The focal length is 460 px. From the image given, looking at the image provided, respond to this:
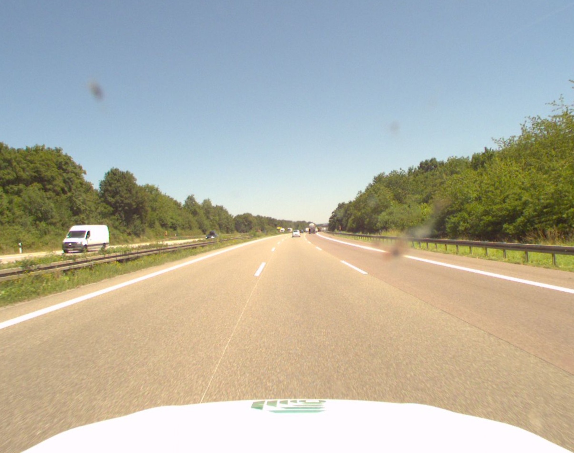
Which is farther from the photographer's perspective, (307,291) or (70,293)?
(70,293)

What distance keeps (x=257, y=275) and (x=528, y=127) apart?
36.4 m

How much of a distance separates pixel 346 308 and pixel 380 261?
42.4 feet

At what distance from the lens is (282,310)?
350 inches

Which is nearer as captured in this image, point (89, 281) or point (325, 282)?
point (325, 282)

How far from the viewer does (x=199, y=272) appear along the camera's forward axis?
57.6ft

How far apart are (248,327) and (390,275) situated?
8.76 m

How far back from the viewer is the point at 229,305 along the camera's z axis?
9493mm

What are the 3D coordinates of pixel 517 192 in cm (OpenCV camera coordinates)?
(1564, -227, 3143)

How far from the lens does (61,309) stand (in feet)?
31.7

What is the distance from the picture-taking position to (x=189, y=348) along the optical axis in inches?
238

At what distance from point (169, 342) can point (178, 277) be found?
32.3ft

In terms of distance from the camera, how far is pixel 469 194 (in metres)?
42.1

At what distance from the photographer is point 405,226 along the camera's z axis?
2368 inches

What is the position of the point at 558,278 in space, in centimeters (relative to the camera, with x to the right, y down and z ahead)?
(776, 146, 1328)

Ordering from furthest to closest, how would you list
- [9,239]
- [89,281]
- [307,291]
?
[9,239] > [89,281] > [307,291]

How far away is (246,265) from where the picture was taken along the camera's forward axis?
20377mm

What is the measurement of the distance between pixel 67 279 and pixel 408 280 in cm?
1061

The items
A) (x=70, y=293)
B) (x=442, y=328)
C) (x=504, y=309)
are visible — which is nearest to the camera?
(x=442, y=328)

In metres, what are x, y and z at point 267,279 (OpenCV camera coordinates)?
(-0.63, 1.67, 14.72)

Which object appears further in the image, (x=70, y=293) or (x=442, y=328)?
(x=70, y=293)

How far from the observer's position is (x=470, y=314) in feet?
26.6

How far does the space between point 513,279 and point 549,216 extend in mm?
15712
